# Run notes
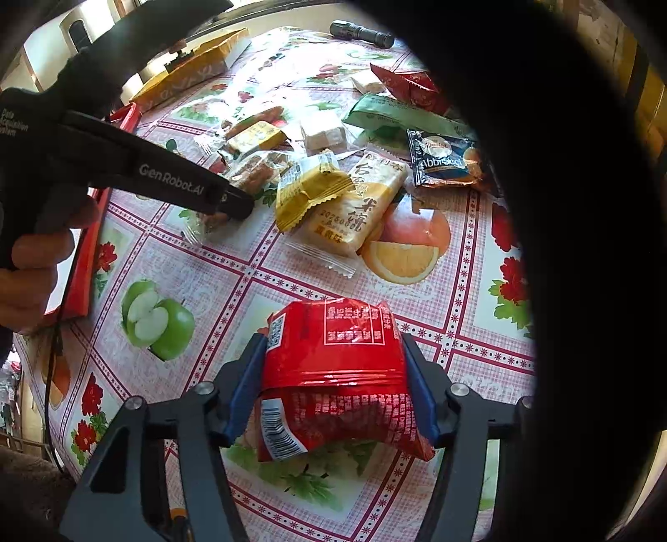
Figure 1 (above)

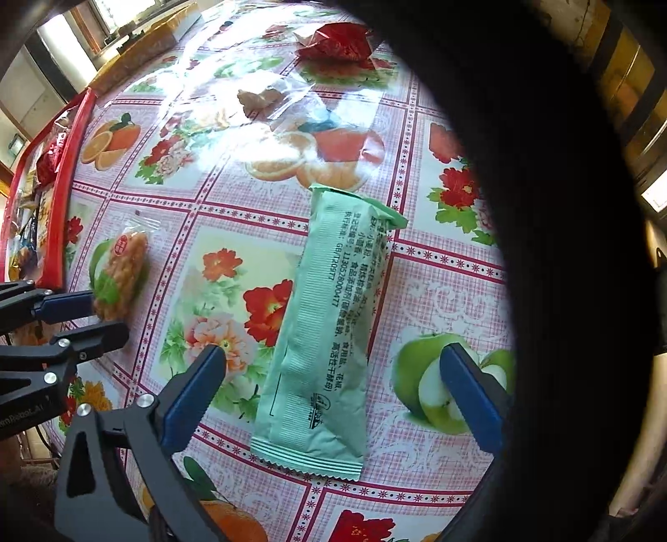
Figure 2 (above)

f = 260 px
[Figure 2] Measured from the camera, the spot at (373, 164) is 14.4 centimeters away.
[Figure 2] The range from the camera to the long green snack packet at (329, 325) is 9.4 centimeters.
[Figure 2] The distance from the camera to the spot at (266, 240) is 13.4 centimeters.
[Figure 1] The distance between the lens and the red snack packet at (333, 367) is 8.5 centimeters.
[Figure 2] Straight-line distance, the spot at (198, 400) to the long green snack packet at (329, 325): 5.8 centimeters.
